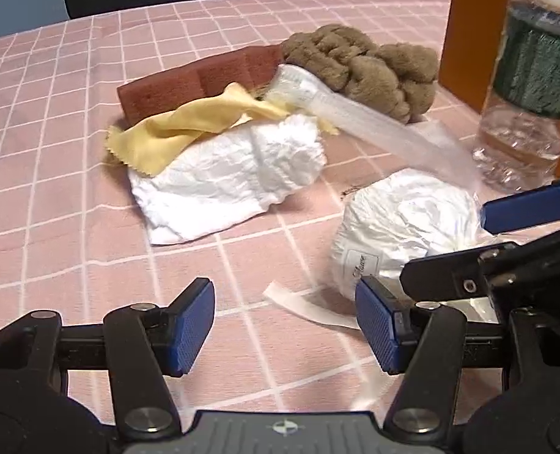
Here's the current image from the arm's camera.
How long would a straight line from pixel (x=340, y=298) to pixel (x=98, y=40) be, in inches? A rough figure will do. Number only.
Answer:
17
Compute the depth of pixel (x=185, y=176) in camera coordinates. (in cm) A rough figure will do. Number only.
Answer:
27
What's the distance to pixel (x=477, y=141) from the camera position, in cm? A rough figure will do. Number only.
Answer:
30
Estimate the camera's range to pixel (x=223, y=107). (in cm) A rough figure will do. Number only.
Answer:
26
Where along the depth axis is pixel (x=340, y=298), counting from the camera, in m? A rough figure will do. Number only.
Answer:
0.23
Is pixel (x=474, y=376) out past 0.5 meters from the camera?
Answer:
no
